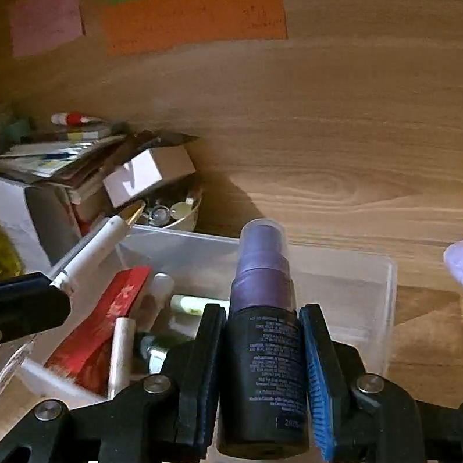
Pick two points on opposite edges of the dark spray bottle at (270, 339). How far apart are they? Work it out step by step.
Actual size ≈ 2.2 cm
Opposite edges: (227, 339), (301, 339)
Apparent size = 301 - 227 = 74 px
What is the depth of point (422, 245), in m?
0.360
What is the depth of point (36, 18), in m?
0.342
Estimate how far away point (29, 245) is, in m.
0.335
